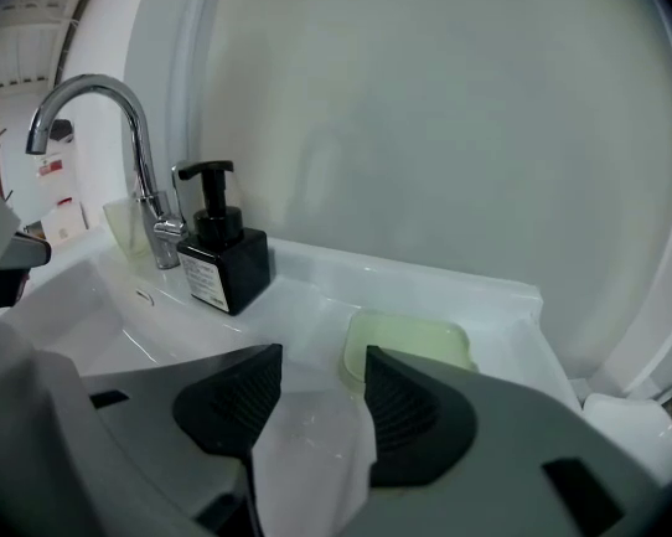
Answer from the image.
What's the z-distance of the spot at pixel (351, 140) from the camera? 20.0 cm or so.
The spot at pixel (404, 93) — depth? Its depth is about 16.5 cm.
In terms of depth, which comes first from the camera: the spot at pixel (346, 99) or the spot at pixel (299, 135)? The spot at pixel (346, 99) sits closer.
how far away is the spot at pixel (414, 159) from the spot at pixel (299, 135) Around 15.0 cm, point to point.
How far into the scene is the spot at pixel (414, 159), counting from the camera? 19.4 cm from the camera.
Please give distance of the spot at pixel (285, 304) from the spot at pixel (257, 244). Close to 6.8 cm.
I need to know: is the spot at pixel (257, 244) over 7 cm from the camera? yes
If I drew a straight line from the spot at pixel (351, 140) to the spot at pixel (346, 99), how long would it be? Roughly 5.5 cm in a straight line.
